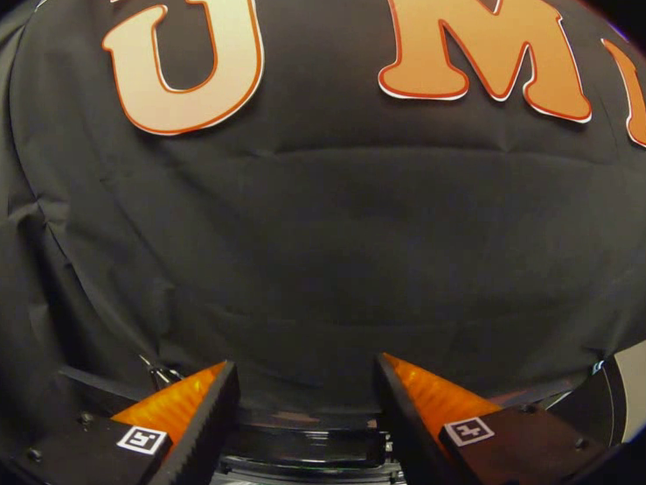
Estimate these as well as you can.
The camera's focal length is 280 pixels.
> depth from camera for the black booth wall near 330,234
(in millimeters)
429
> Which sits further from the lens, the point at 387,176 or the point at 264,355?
point at 264,355
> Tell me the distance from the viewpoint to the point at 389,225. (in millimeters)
408
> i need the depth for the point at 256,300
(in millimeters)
524
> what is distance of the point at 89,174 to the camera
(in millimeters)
398
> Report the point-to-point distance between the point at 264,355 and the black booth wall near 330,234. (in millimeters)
395
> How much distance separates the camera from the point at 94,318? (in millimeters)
464
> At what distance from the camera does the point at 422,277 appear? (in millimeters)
447
